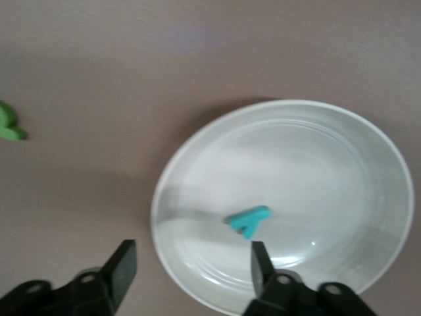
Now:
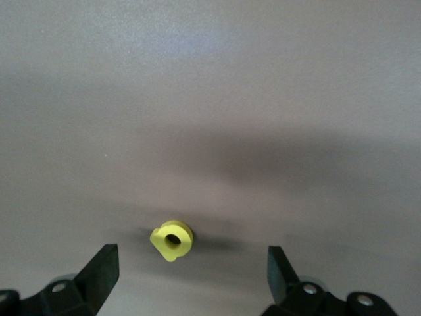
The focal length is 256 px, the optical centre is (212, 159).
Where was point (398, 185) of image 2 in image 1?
[67, 124]
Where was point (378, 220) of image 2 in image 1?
[63, 154]
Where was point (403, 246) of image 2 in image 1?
[89, 175]
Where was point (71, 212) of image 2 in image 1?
out of view
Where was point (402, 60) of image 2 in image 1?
[30, 16]
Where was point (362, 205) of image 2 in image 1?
[46, 142]
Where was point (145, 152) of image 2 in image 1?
out of view
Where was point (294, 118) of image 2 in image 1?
out of view
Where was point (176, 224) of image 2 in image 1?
out of view
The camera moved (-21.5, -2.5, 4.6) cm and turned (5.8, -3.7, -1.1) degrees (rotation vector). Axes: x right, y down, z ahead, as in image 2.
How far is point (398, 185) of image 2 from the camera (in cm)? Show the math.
Match in image 1: (67, 124)
Lens distortion: small
Corrected for the turn = (67, 124) rotated by (-5.8, 3.7, 1.1) degrees = (90, 148)
Parallax in x = 90 - 398 = -308 px
Pixels from centre = 90 - 212 = -122 px
Depth = (focal length * move right - pixels from centre * move ahead) / parallax = (256 * (-21.5) - (-122) * 4.6) / (-308) = (-5504 - (-561.2)) / (-308) = -4942.8 / (-308) = 16.0 cm
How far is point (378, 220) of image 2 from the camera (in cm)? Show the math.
Match in image 1: (63, 154)
Lens distortion: small
Corrected for the turn = (63, 154) rotated by (-5.8, 3.7, 1.1) degrees = (84, 177)
Parallax in x = 84 - 378 = -294 px
Pixels from centre = 84 - 212 = -128 px
Depth = (focal length * move right - pixels from centre * move ahead) / parallax = (256 * (-21.5) - (-128) * 4.6) / (-294) = (-5504 - (-588.8)) / (-294) = -4915.2 / (-294) = 16.7 cm
